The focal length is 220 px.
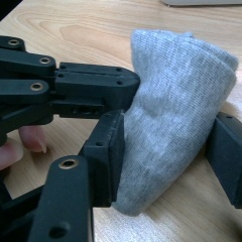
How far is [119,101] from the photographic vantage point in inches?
4.02

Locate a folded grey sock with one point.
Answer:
(177, 116)

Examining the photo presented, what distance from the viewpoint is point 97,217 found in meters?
0.118

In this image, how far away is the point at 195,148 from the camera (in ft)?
0.263

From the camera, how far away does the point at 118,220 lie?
0.111 meters

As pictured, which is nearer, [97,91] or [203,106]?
[203,106]

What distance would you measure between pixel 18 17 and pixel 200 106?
36.6 cm

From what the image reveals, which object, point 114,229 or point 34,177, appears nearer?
point 114,229

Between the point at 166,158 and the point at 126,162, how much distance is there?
1.7 centimetres

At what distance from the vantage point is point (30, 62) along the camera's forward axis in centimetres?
11.0

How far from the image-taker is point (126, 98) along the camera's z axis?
0.099m

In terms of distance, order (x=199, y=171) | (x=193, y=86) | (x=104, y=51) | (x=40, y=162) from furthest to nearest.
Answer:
1. (x=104, y=51)
2. (x=40, y=162)
3. (x=199, y=171)
4. (x=193, y=86)

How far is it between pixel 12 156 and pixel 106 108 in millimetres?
51

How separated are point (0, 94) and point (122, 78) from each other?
50 mm

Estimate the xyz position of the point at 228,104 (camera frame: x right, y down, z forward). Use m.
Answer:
(0.058, -0.009, 0.112)

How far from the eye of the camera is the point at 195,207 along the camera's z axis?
3.76 inches

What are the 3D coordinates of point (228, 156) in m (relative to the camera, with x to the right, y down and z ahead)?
(0.037, 0.012, 0.071)

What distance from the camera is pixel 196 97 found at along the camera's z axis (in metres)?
0.076
